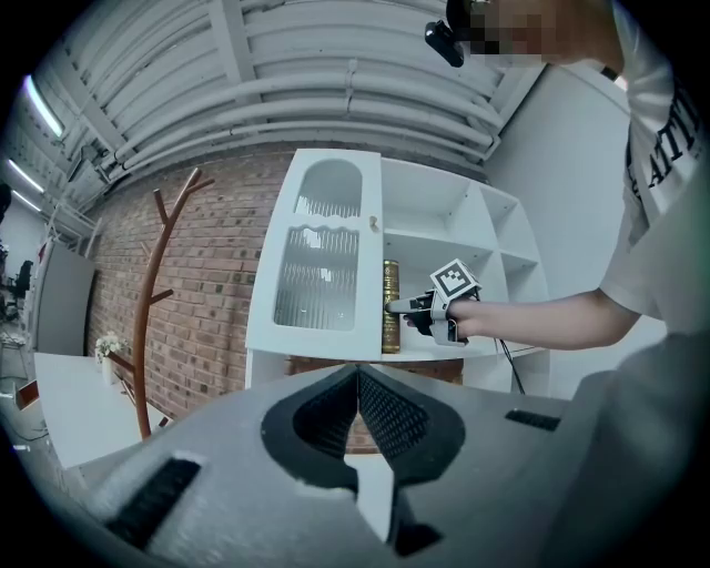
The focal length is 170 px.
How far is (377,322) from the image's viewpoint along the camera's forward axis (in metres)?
0.351

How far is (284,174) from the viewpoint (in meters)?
0.855

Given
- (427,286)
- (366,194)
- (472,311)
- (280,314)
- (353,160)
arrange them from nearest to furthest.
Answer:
(472,311) → (280,314) → (366,194) → (353,160) → (427,286)

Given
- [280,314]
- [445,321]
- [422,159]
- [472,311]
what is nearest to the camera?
[472,311]

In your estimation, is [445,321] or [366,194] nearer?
[445,321]

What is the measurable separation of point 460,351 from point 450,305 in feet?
0.564

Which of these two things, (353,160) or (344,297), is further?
(353,160)

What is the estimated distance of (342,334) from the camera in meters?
0.341

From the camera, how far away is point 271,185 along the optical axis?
0.826 m

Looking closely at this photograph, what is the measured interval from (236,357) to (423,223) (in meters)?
1.020

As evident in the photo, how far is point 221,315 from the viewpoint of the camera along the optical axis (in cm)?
62.4

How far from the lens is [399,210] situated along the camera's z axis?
0.737 m

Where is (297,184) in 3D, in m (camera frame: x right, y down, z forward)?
(-0.170, -0.292, 0.439)

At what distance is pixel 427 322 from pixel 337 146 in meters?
1.224

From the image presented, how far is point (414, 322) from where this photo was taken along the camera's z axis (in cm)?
39.3

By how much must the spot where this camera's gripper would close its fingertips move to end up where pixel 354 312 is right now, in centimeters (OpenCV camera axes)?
(-1.0, 0.9, 24.8)

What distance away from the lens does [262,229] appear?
0.747m

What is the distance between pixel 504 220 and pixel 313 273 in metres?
0.930

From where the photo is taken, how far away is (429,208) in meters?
0.717

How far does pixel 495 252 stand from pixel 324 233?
54.0cm

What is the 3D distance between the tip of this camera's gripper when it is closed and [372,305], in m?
0.252

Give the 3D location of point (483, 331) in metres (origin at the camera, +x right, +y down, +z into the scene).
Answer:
(0.241, 0.090, 0.266)

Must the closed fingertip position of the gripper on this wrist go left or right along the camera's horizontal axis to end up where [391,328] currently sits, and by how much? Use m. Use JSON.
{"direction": "right", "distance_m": 0.075}

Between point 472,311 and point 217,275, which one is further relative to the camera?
point 217,275

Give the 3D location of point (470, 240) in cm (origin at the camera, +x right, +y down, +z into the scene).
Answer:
(44.9, -16.9, 56.6)

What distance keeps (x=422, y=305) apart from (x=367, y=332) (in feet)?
0.415

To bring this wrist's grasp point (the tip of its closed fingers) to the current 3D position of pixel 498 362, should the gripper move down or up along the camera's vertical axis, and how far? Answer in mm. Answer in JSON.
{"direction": "down", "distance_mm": 193}
